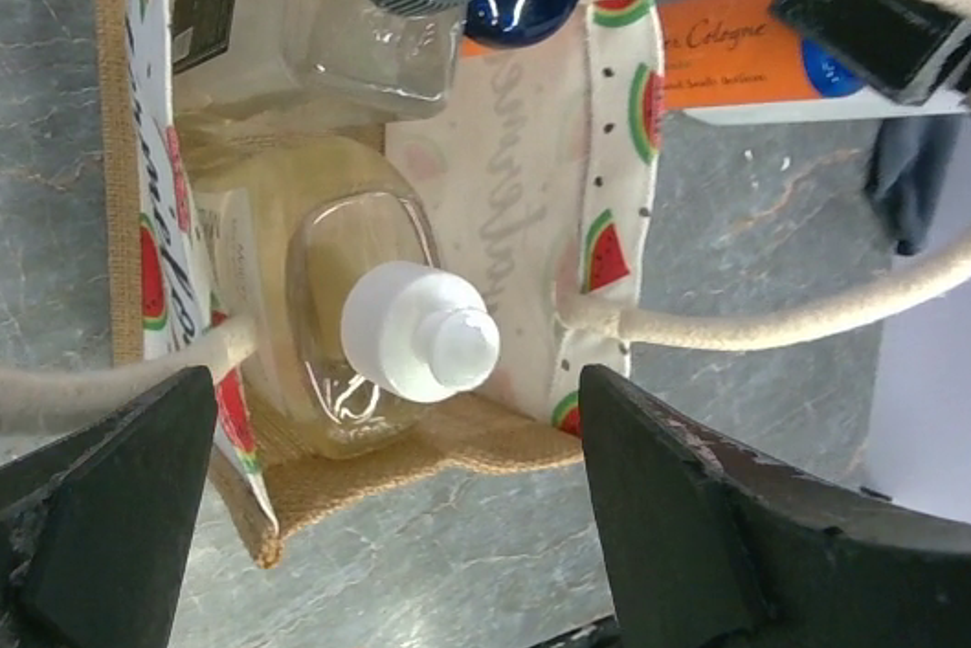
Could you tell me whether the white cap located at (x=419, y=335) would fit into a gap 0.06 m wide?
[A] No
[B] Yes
[B]
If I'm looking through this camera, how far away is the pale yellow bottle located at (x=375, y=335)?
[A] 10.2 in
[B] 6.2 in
[B]
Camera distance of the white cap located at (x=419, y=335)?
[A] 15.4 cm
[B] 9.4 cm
[A]
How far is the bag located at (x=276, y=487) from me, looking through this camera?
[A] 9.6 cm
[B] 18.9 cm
[B]
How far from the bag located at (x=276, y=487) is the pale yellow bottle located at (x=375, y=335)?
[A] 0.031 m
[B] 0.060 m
[B]
